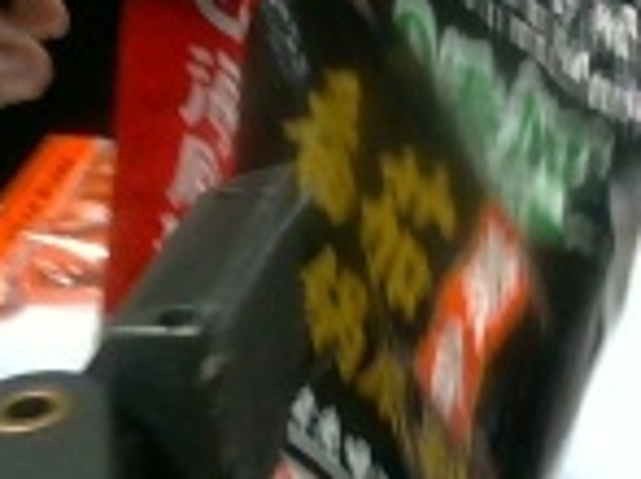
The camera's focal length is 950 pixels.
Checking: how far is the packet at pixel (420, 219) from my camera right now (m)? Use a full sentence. The packet at pixel (420, 219) sits 0.137 metres from the camera.
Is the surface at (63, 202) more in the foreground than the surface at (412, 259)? no
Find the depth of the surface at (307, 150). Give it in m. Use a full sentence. Relative to the camera, the surface at (307, 150) sits at a depth of 0.164 metres.
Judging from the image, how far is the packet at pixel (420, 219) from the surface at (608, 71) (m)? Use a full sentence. The direct distance between the packet at pixel (420, 219) and the surface at (608, 71) works out to 0.041 metres.
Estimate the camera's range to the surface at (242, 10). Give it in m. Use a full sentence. In camera coordinates, the surface at (242, 10) has a depth of 0.179 metres.
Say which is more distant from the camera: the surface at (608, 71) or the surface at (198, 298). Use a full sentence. Between the surface at (608, 71) and the surface at (198, 298), the greater distance from the camera belongs to the surface at (608, 71).
